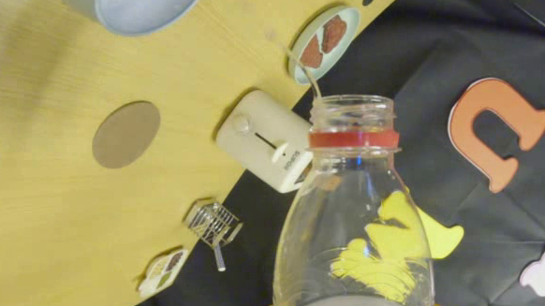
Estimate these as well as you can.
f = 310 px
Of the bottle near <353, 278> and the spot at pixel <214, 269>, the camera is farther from the spot at pixel <214, 269>.
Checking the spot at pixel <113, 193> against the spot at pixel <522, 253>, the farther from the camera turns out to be the spot at pixel <522, 253>.
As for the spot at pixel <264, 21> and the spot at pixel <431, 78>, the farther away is the spot at pixel <431, 78>.
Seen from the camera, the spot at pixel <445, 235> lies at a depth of 75.1 centimetres.
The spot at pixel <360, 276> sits 8.5 centimetres from the camera.
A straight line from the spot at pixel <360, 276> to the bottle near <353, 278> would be 0.2 centimetres long.
